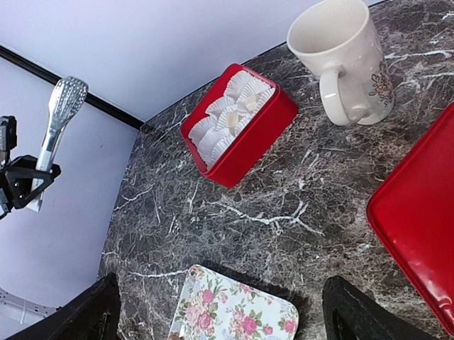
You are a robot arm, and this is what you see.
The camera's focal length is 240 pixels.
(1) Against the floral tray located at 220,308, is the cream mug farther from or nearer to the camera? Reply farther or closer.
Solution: closer
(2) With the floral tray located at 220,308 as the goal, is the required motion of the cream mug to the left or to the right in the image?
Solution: left
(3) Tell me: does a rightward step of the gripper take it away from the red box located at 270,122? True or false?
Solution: false
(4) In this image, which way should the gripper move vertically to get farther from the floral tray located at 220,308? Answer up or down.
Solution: up
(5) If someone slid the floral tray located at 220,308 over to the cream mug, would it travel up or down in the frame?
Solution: up
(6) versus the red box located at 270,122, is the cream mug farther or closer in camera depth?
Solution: closer
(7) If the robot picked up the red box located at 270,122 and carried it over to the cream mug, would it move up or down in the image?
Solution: up
